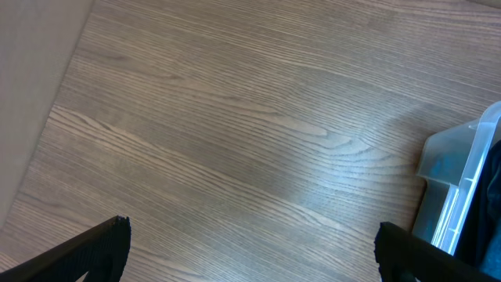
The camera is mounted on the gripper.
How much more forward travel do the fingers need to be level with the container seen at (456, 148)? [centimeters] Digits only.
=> 17.7
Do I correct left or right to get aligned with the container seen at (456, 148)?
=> right
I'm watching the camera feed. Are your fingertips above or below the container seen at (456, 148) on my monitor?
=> below
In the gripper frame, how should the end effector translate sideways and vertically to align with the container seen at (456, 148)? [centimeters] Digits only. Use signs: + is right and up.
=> [22.7, -5.7]
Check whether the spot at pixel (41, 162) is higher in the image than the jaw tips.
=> yes
